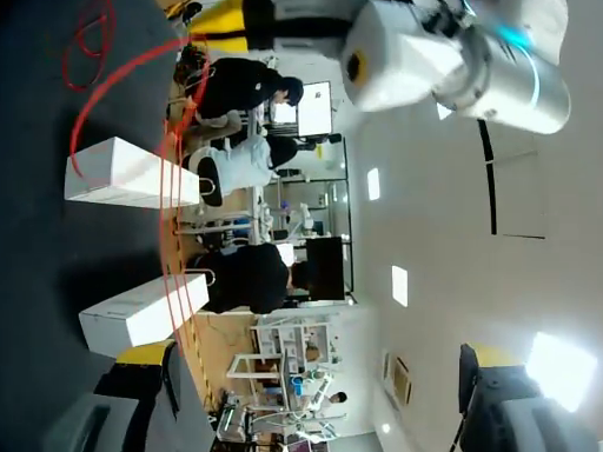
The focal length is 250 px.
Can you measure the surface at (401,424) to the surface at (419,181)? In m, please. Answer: Estimated: 4.124 m.
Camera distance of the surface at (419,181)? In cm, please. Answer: 295.1 cm.
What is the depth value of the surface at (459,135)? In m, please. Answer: It's about 1.945 m away.
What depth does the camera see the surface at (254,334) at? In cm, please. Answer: It's 449.3 cm away.
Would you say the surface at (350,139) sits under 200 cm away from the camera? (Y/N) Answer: N
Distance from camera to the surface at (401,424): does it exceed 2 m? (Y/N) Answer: Y
